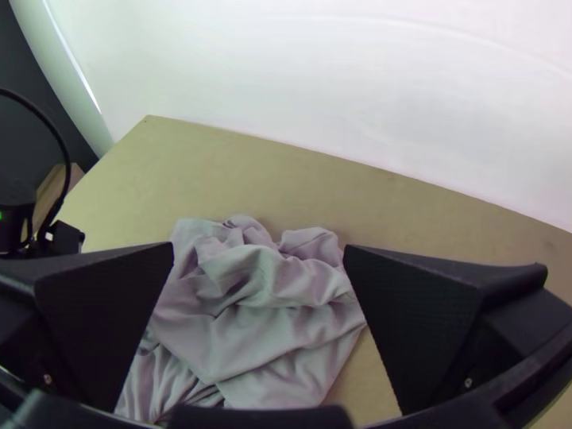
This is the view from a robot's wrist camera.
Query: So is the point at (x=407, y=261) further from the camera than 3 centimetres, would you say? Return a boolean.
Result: True
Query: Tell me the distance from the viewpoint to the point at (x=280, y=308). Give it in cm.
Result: 25.1 centimetres
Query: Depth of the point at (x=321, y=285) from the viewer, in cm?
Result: 24.6 centimetres
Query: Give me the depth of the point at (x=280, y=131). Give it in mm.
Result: 472 millimetres
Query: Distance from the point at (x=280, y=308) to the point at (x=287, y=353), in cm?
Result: 4.5 centimetres
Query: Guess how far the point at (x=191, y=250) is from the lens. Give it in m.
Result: 0.329 metres
